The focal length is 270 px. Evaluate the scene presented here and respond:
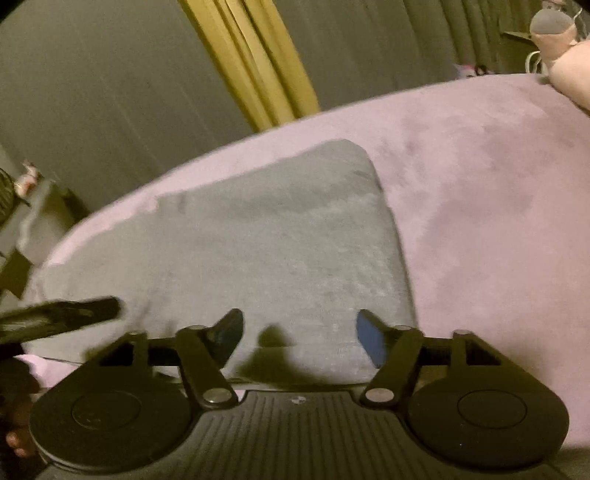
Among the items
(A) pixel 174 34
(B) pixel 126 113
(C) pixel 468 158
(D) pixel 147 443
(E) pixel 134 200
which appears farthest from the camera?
(B) pixel 126 113

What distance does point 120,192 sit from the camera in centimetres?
136.2

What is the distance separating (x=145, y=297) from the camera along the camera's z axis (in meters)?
0.276

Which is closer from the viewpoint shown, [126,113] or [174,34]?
[174,34]

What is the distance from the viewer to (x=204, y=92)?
99.4cm

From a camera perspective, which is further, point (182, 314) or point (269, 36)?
point (269, 36)

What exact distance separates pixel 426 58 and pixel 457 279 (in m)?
1.185

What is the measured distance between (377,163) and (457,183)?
93 mm

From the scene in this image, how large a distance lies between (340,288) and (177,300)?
16.4 cm

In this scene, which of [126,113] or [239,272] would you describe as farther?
[126,113]

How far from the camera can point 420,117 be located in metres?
0.319

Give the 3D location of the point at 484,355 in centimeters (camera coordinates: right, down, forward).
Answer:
(6.1, 3.3, 7.1)

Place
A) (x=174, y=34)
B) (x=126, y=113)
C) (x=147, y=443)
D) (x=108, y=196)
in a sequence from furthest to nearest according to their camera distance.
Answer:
(x=108, y=196) → (x=126, y=113) → (x=174, y=34) → (x=147, y=443)

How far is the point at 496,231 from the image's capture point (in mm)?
175

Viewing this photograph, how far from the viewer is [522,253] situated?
15.5 cm

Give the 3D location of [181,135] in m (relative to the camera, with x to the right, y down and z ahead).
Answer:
(-0.566, -0.573, 1.140)

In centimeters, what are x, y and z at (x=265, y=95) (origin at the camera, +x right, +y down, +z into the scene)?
(-14.8, -69.7, 104.3)

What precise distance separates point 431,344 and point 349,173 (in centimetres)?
20.0

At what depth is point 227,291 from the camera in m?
0.237

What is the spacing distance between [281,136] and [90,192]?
1613mm

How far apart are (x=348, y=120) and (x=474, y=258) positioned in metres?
0.299

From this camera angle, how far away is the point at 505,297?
144mm

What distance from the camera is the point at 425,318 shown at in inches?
6.34
